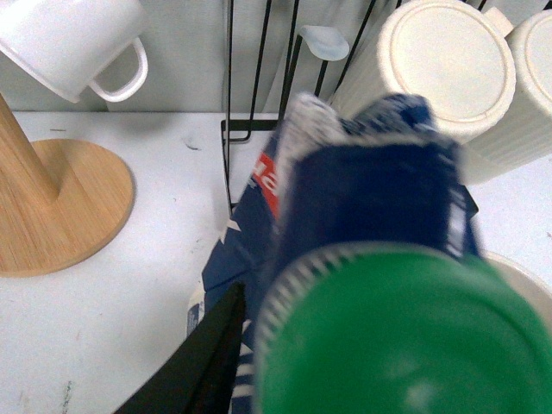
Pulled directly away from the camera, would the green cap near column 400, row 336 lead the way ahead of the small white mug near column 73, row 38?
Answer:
no
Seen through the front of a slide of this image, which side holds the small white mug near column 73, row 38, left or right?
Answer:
left
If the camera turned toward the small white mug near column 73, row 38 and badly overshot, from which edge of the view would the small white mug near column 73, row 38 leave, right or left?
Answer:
right
